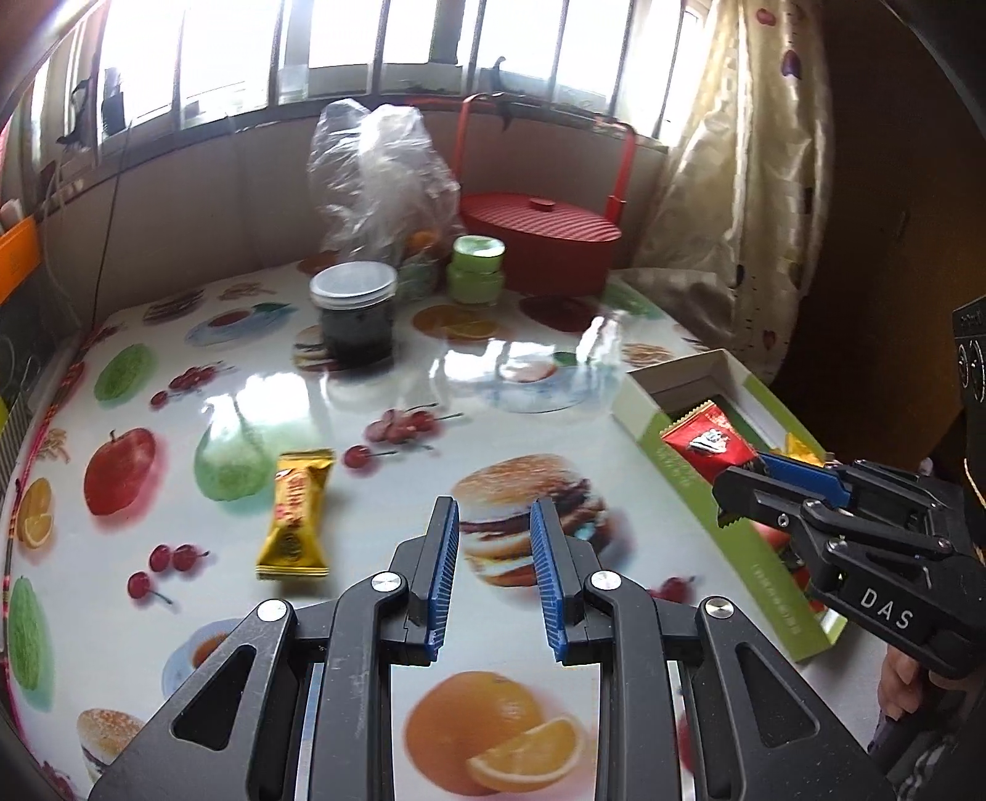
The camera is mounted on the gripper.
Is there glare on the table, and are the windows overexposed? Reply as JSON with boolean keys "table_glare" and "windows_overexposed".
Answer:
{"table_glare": true, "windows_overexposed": true}
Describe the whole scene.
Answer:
A table with a glossy cover printed with fruit and burgers stands by a bright, barred window with a patterned curtain. A yellow packet lies on the left, and on the right a second gripper holds a red packet over an open green box. At the back are a white-lidded dark tub, a green jar, a clear plastic bag and a red lidded basket.
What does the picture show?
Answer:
Two black grippers with blue pads work over a table with a food-patterned cover, one of them holding a red packet at an open green box.
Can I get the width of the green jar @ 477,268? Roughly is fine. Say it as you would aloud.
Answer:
Five centimetres
